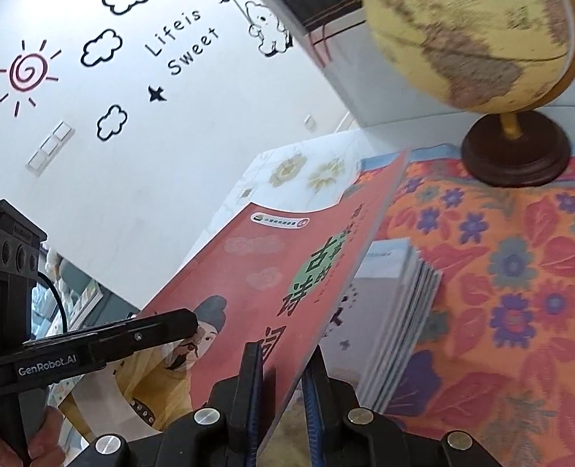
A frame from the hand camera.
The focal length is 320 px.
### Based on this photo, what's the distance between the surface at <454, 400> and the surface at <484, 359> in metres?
0.036m.

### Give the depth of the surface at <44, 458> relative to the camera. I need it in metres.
0.123m.

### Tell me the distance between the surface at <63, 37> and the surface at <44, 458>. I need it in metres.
1.633m.

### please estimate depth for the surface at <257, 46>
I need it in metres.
1.734m.

